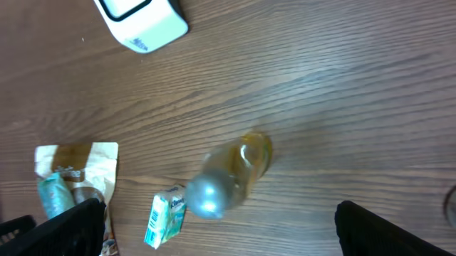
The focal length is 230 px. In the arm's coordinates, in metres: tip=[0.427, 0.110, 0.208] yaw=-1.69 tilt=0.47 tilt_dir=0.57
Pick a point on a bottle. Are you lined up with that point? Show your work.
Bottle: at (236, 162)
Where the gripper would land: (277, 142)
Gap right in the image ≈ -0.021 m
Gap up in the image ≈ -0.001 m
Image right, in the arm's axes = (cos(yaw), sin(yaw)) = (cos(-1.69), sin(-1.69)) = (-0.119, -0.993)
Image up, in the arm's axes = (-sin(yaw), cos(yaw)) = (0.993, -0.119)
Move = gap right × image right + gap up × image up = -0.021 × (-0.119, -0.993) + (-0.001) × (0.993, -0.119) = (0.002, 0.021) m
New position = tip + move = (0.427, 0.110) + (0.002, 0.021) = (0.429, 0.131) m
Distance to move = √(0.002² + 0.021²) = 0.021 m
Lined up (within 0.02 m)? 0.021 ≥ 0.02, so no
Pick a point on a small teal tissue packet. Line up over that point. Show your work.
Small teal tissue packet: at (168, 203)
Where the gripper would land: (277, 142)
Gap right in the image ≈ -0.132 m
Gap up in the image ≈ -0.078 m
Image right, in the arm's axes = (cos(yaw), sin(yaw)) = (cos(-1.69), sin(-1.69)) = (-0.119, -0.993)
Image up, in the arm's axes = (-sin(yaw), cos(yaw)) = (0.993, -0.119)
Move = gap right × image right + gap up × image up = -0.132 × (-0.119, -0.993) + (-0.078) × (0.993, -0.119) = (-0.062, 0.140) m
New position = tip + move = (0.427, 0.110) + (-0.062, 0.140) = (0.365, 0.250) m
Distance to move = √((-0.062)² + 0.140²) = 0.153 m
Lined up before the move (within 0.02 m)? 0.153 ≥ 0.02, so no
